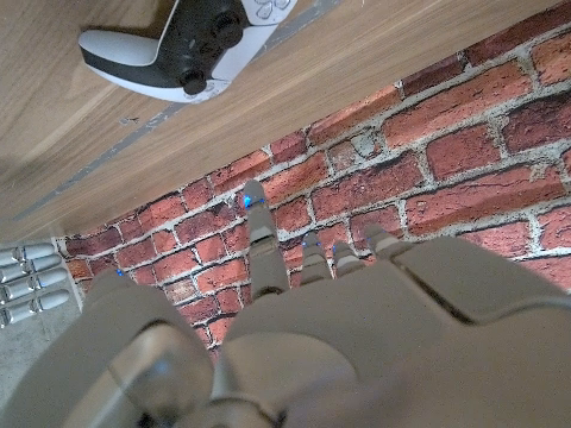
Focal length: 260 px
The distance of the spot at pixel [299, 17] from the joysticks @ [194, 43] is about 12.4 centimetres.
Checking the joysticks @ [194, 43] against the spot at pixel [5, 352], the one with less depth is the joysticks @ [194, 43].
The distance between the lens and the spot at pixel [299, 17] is 25.3 centimetres.
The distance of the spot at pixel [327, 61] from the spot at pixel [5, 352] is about 90.7 centimetres.
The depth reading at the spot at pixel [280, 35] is 26.8 centimetres.
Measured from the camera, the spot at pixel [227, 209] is 67.1 centimetres away.
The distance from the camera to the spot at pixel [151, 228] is 75.6 centimetres.
